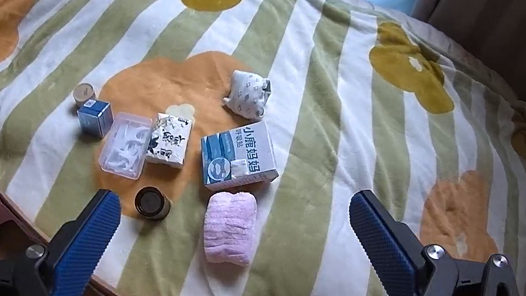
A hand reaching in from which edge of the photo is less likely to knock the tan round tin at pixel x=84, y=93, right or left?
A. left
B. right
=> B
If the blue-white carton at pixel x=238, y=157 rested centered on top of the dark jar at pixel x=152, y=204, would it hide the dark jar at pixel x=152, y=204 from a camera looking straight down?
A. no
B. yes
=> B
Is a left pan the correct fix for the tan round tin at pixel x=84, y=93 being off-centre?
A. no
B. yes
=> B
